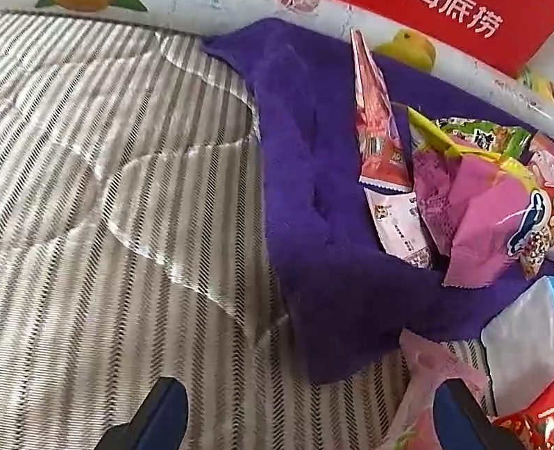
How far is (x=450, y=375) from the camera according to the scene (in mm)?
165

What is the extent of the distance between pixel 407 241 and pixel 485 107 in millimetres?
215

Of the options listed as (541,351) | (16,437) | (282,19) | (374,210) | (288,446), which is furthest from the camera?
(282,19)

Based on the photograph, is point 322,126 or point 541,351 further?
point 322,126

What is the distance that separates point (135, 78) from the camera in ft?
0.815

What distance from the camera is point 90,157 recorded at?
0.654 feet

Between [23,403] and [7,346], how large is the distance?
23 mm

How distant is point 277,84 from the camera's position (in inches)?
8.45

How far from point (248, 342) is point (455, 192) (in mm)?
106

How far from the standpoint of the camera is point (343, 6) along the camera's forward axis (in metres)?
0.290

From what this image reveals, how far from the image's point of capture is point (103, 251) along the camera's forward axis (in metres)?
0.170

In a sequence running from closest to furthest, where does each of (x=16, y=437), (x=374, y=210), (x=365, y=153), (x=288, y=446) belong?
1. (x=16, y=437)
2. (x=288, y=446)
3. (x=374, y=210)
4. (x=365, y=153)

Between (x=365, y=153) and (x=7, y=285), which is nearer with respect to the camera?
(x=7, y=285)

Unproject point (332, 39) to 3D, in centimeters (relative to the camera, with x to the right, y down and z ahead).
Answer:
(3.9, -13.8, 29.4)

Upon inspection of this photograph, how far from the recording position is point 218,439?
0.137 metres

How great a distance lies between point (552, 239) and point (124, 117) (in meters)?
0.279

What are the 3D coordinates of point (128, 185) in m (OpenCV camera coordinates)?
(-0.072, -0.020, 0.197)

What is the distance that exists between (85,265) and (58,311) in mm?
24

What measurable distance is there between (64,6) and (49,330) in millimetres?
239

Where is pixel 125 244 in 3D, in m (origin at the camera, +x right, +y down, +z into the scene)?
(-0.065, 0.007, 0.176)

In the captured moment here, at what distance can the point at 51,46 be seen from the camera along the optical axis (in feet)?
0.799

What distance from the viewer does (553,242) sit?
24.6cm

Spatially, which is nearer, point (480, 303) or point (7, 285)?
point (7, 285)
